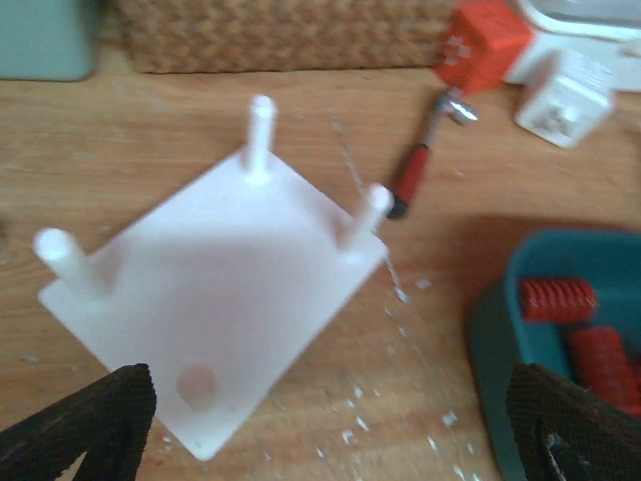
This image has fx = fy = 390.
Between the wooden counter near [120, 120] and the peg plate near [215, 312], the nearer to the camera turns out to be the peg plate.
